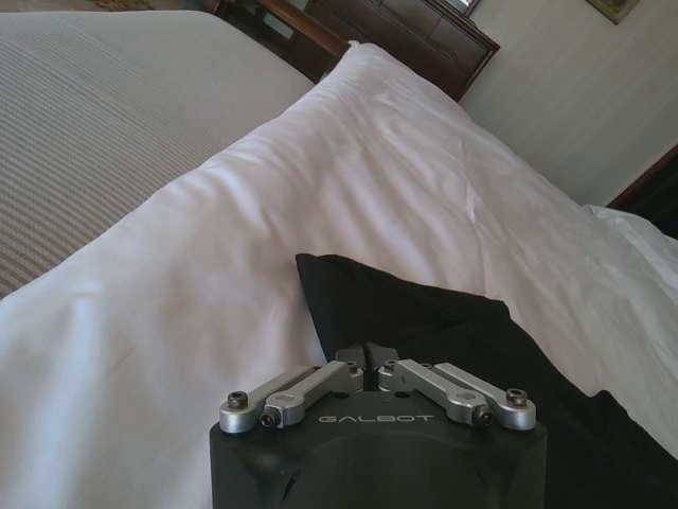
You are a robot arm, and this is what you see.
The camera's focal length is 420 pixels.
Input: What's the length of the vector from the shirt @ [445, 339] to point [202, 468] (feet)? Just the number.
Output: 0.7
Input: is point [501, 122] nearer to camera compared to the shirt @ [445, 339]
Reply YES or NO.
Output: NO
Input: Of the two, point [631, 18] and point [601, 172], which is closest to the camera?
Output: point [631, 18]
